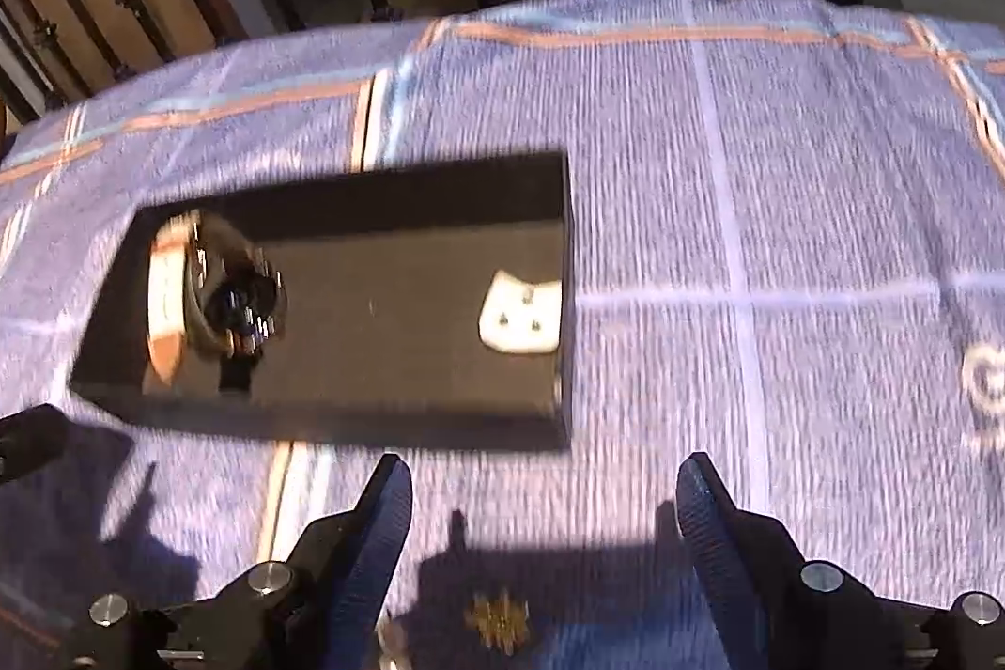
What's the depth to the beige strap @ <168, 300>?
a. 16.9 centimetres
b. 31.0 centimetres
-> a
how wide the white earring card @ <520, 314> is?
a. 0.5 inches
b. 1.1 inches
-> b
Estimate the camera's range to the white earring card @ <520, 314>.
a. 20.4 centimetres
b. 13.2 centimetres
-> a
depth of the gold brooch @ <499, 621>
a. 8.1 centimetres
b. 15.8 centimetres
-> b
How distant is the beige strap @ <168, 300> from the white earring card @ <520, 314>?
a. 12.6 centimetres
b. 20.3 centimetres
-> a
